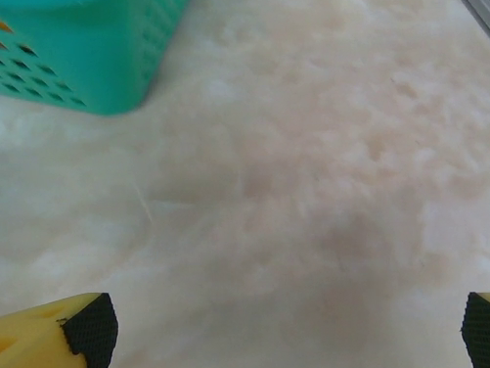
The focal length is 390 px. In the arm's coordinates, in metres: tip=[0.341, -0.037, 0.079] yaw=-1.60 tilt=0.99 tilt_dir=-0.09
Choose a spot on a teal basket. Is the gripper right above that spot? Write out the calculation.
Teal basket: at (85, 46)
Going straight down, the gripper lands at: (276, 345)
Offset right in the image ~ -0.072 m
Offset up in the image ~ 0.088 m
Image right, in the arm's axes = (cos(yaw), sin(yaw)) = (cos(-1.60), sin(-1.60)) = (-0.029, -1.000)
Image up, in the arm's axes = (-sin(yaw), cos(yaw)) = (1.000, -0.029)
Move = offset right * image right + offset up * image up = -0.072 * (-0.029, -1.000) + 0.088 * (1.000, -0.029) = (0.090, 0.069) m
New position = tip + move = (0.341, -0.037) + (0.090, 0.069) = (0.431, 0.032) m
Length of the move = sqrt(0.090**2 + 0.069**2) = 0.113 m
Lined up (within 0.02 m)? 0.113 >= 0.02, so no
